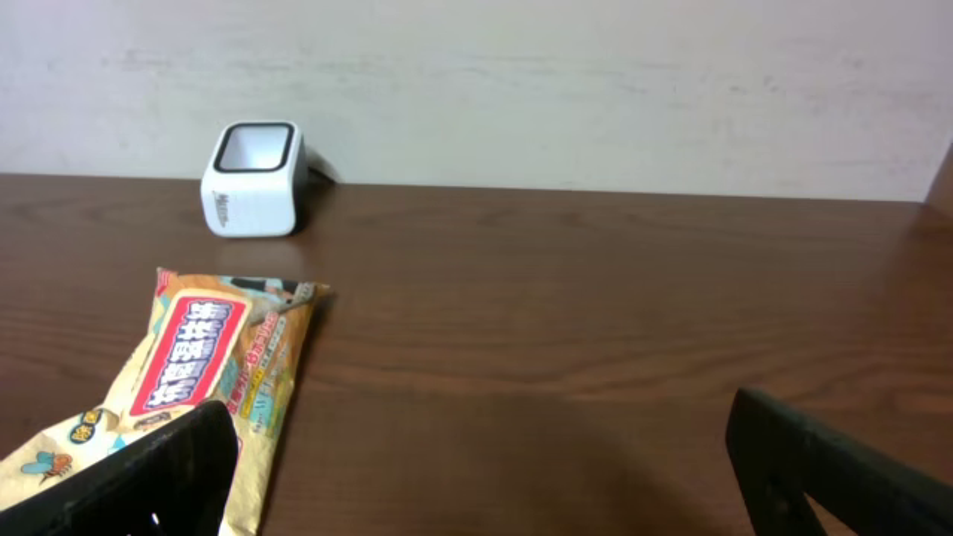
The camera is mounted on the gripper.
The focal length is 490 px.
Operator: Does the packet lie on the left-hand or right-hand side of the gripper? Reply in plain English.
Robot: With the gripper as reference, the packet sits to the left.
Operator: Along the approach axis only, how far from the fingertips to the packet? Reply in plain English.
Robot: For the fingertips to be even with the packet, the arm must advance 15.8 cm.
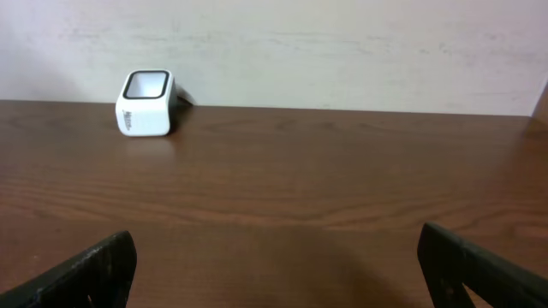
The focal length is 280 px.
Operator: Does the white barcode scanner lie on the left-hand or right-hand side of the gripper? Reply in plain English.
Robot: With the gripper as reference, the white barcode scanner sits to the left.
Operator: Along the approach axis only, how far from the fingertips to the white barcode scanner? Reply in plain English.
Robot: For the fingertips to be even with the white barcode scanner, the arm must advance 39.2 cm.
